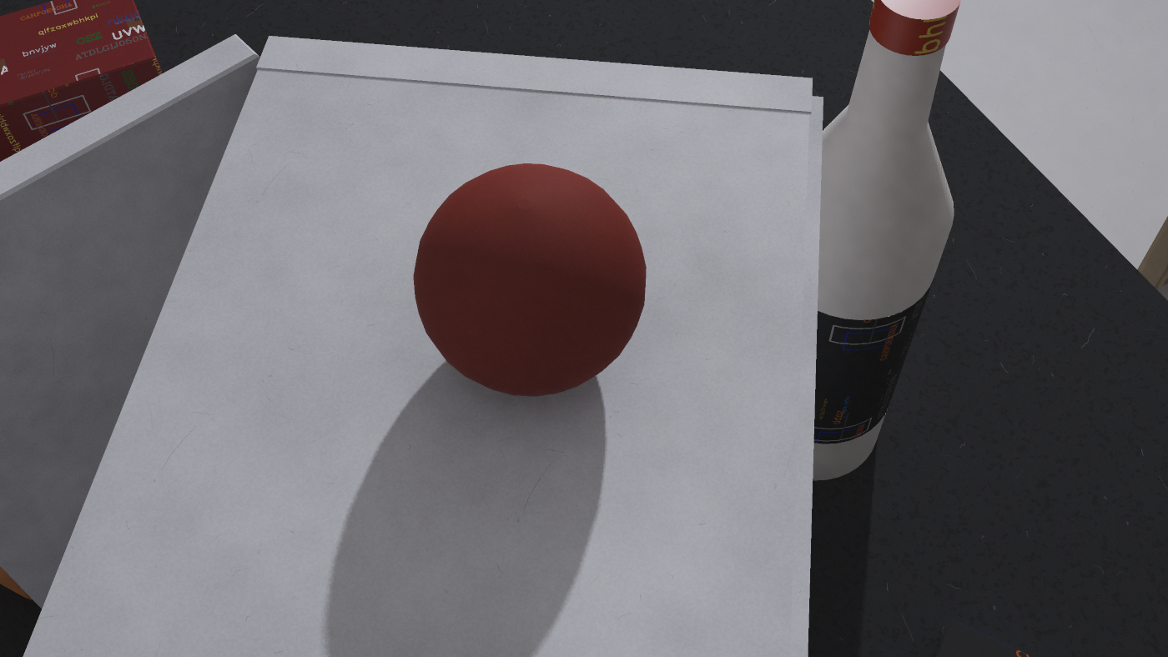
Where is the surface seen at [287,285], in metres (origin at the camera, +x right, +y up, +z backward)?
(-0.081, 0.012, -0.340)

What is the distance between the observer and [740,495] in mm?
301

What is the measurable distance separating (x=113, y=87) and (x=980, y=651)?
0.487 metres

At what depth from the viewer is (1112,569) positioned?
64.0 centimetres

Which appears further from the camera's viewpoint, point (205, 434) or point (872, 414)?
point (872, 414)

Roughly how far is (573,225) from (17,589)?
0.465 metres

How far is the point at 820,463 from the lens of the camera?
0.656m

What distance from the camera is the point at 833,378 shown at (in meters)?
0.590

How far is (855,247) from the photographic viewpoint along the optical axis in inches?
20.30

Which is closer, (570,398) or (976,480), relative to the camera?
(570,398)

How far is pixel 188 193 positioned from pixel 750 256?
0.625ft

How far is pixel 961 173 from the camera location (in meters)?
0.797

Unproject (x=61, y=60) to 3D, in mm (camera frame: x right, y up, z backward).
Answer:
(-238, 122, -567)

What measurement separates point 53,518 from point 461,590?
0.247 m

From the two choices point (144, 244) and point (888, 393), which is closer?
point (144, 244)

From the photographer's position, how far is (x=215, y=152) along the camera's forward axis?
0.407 m

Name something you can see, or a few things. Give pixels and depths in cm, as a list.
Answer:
- bottle [878, 228]: 50.9 cm

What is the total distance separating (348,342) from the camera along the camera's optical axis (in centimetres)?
32.9
